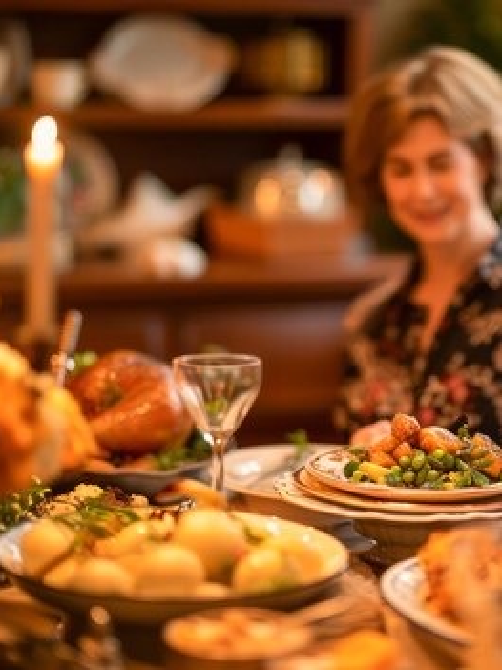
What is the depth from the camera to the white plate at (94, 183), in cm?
470.7
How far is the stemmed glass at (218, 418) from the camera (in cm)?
156.5
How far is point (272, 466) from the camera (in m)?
1.964
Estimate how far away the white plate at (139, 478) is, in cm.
184.9
